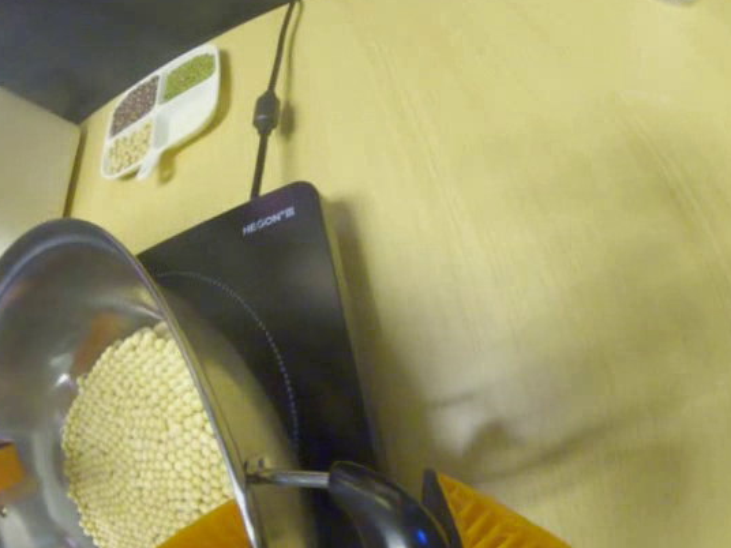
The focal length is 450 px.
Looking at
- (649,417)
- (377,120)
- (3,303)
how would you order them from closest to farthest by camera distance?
(649,417) < (3,303) < (377,120)

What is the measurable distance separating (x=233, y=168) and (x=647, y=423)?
0.342m

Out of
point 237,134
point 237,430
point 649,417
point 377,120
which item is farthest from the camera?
point 237,134

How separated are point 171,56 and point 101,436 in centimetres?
47.5

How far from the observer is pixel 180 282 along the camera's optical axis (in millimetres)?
246

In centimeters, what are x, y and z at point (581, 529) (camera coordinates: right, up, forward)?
(11.3, -14.4, 16.8)

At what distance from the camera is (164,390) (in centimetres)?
20.4

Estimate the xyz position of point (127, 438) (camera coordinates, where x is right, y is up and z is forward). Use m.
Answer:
(-0.135, -0.103, 0.207)

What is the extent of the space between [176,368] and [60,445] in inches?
5.56

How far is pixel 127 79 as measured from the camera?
1.464ft

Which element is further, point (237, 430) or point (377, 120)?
point (377, 120)

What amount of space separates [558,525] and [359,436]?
12.0 cm

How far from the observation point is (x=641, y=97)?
0.233m

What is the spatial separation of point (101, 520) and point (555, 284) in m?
0.320

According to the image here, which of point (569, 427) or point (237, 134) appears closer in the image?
point (569, 427)

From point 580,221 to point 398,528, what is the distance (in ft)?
0.672

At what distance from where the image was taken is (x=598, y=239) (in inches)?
8.61

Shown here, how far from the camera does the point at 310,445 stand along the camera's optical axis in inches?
7.38

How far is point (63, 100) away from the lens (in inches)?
17.03

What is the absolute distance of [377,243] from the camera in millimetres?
266

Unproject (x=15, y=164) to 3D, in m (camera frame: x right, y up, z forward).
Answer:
(-0.382, 0.149, 0.357)

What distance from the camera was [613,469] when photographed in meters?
0.175

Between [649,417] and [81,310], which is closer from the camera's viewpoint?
[649,417]
